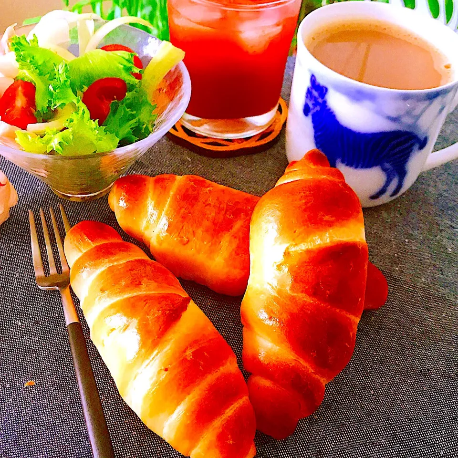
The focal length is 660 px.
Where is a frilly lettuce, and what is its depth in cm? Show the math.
Location: (71, 136)
Edges: (17, 142), (115, 135)
Span in pixels = sqrt((115 - 17)^2 + (142 - 135)^2) = 98 px
True span: about 5.5 cm
Depth = focal length * true span / span in pixels = 660 * 5.5 / 98 = 37.0 cm
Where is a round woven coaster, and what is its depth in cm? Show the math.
Location: (231, 144)
Edges: (172, 137), (281, 130)
Span in pixels = sqrt((281 - 172)^2 + (137 - 130)^2) = 109 px
True span: about 7.8 cm
Depth = focal length * true span / span in pixels = 660 * 7.8 / 109 = 47.2 cm
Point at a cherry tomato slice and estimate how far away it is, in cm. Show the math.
Location: (103, 97)
Edges: (89, 113), (119, 78)
Span in pixels = sqrt((119 - 89)^2 + (113 - 78)^2) = 46 px
True span: about 2.8 cm
Depth = focal length * true span / span in pixels = 660 * 2.8 / 46 = 40.2 cm
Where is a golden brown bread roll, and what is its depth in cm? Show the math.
Location: (301, 290)
Edges: (279, 438), (320, 154)
Span in pixels = sqrt((320 - 279)^2 + (438 - 154)^2) = 287 px
True span: about 14.4 cm
Depth = focal length * true span / span in pixels = 660 * 14.4 / 287 = 33.1 cm
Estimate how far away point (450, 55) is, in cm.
40.3
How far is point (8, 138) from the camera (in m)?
0.380
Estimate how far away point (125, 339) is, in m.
0.325
